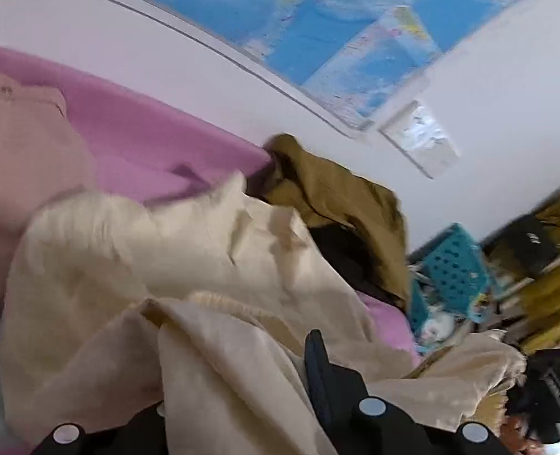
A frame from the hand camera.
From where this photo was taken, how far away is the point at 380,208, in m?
It's about 0.658 metres away.
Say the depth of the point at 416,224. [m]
It's 0.896 metres away.
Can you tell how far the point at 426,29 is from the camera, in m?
0.402 metres from the camera.
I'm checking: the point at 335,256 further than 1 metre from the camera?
No.
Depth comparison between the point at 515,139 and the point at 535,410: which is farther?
The point at 515,139.
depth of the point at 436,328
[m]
Maybe 1.004 metres.
